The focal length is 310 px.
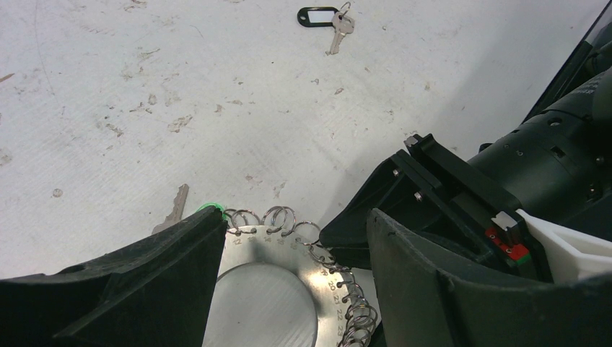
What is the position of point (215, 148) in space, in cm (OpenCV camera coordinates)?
(-7.3, -2.4, 25.8)

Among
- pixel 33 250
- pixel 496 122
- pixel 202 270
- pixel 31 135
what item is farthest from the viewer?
pixel 496 122

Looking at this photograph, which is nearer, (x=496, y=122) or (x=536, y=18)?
(x=496, y=122)

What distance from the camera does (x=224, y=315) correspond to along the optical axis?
0.720ft

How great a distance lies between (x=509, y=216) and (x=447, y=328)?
0.097 m

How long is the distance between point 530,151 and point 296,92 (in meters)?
0.191

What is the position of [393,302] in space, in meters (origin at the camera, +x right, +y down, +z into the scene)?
(0.029, 0.041, 0.102)

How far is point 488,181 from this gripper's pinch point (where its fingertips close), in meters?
0.098

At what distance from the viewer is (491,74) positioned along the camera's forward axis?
1.126 ft

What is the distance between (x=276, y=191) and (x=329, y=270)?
75 millimetres

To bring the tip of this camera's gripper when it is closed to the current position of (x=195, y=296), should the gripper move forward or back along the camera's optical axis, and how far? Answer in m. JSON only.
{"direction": "back", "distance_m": 0.037}

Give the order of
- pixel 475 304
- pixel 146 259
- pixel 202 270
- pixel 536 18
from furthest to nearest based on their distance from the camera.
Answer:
pixel 536 18 → pixel 202 270 → pixel 146 259 → pixel 475 304

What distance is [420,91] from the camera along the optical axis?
0.317 meters

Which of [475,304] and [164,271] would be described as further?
[164,271]

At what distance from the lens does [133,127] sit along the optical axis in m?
0.252

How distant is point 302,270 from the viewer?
23.8cm

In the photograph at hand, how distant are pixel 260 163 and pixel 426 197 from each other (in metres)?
0.139

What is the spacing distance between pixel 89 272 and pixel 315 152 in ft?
0.708

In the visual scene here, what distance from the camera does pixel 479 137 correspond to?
0.311 m

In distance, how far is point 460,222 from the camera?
149 mm

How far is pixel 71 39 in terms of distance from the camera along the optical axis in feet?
0.877

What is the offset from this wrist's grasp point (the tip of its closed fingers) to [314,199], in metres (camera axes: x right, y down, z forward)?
(0.013, 0.002, 0.109)

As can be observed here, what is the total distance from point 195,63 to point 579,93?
27.9cm

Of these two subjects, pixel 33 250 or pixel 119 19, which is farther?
pixel 119 19

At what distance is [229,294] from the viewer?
22.4 centimetres

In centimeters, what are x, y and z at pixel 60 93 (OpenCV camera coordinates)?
(-19.7, -6.8, 25.0)

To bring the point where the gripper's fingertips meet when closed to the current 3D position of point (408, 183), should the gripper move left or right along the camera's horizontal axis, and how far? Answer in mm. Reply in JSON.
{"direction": "right", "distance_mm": 70}
